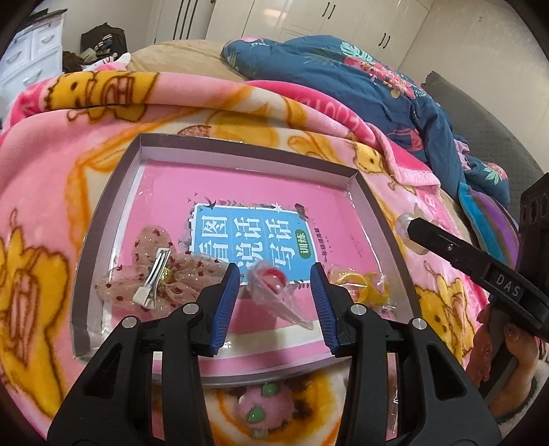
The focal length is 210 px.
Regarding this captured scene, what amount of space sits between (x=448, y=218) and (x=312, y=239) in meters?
0.478

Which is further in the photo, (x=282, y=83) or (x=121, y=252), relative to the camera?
(x=282, y=83)

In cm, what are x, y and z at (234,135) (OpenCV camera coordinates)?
(-6.2, -13.1, 30.9)

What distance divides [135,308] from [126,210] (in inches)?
4.12

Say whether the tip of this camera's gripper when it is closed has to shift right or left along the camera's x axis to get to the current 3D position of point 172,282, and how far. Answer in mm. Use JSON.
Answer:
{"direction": "left", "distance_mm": 69}

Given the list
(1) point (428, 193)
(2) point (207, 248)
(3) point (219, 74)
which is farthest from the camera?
(3) point (219, 74)

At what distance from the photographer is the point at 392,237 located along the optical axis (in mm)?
232

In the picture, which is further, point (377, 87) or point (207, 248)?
point (377, 87)

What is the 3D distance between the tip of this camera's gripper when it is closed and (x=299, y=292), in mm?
68

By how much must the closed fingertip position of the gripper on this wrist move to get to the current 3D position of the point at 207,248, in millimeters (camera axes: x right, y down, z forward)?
(-58, -9, 48)

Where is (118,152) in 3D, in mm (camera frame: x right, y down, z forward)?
(-199, -85, 206)

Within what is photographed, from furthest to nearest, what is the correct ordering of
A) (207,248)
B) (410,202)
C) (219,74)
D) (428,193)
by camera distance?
(219,74) > (428,193) > (410,202) > (207,248)

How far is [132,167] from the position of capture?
186mm

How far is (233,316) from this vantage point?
0.504 feet

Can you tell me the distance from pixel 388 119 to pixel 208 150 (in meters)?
0.491

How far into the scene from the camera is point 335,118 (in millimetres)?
411

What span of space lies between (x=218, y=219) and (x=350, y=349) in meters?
0.170

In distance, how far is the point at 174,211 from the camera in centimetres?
19.2

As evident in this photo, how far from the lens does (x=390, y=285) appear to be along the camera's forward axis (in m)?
0.219

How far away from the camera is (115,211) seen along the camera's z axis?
155mm

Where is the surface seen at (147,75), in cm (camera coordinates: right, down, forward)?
(-19.1, -21.7, 22.1)

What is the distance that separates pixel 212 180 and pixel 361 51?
616 millimetres

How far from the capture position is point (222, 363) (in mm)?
125

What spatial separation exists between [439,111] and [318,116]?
0.435 metres

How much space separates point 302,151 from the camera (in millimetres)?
337

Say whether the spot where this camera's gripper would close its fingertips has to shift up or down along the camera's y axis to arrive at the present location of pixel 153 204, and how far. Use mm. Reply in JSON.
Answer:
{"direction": "up", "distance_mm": 49}
